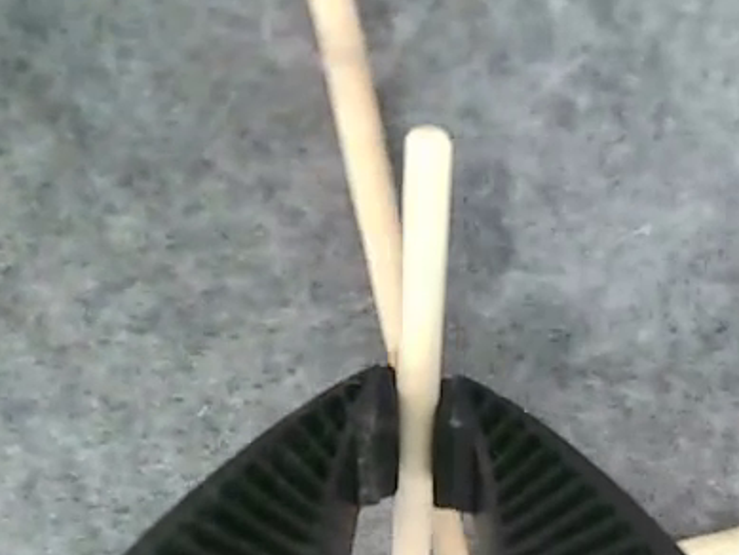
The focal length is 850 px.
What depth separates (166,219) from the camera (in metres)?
0.128

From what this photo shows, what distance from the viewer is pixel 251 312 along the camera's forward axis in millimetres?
132

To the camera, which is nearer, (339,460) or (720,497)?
(339,460)

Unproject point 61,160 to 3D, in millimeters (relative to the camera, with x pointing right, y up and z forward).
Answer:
(-43, 16, 127)

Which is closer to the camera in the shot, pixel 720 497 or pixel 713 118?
pixel 713 118

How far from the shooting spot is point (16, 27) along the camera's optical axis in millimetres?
120

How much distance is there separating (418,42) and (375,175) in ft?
0.063

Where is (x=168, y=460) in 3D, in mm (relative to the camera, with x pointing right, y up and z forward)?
(-32, -29, 144)

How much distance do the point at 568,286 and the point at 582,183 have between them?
1.6cm

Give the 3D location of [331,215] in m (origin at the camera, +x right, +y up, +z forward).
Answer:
(-0.005, 0.009, 0.125)

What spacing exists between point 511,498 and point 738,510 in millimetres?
58

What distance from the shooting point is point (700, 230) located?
11.9 cm

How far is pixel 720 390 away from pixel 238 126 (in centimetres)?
8.2

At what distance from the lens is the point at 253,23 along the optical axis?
4.56 inches

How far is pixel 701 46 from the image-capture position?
0.109 metres

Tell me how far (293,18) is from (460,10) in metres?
0.022

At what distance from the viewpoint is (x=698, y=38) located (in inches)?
4.29

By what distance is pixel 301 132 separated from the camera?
121 mm

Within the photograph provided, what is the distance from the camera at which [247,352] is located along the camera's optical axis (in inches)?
5.32

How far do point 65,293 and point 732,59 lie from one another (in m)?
0.101
